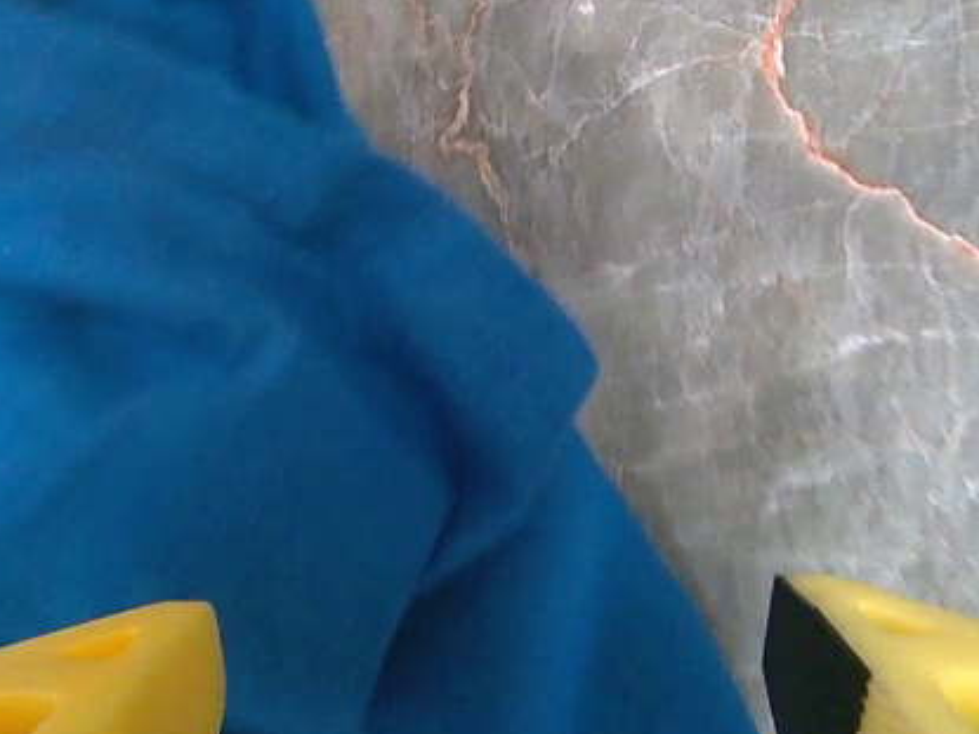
Query: Vertically, in the gripper's view, how far is the blue cloth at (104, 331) from the jaws' center line? [millimeters]
Result: 10 mm up
Query: Horizontally speaking, is the blue cloth right of the tool tip? Write 1 for yes and 0 for no.
Result: 0
Query: What's the approach distance from the fingertips to the blue cloth? [millimeters]
Result: About 42 mm
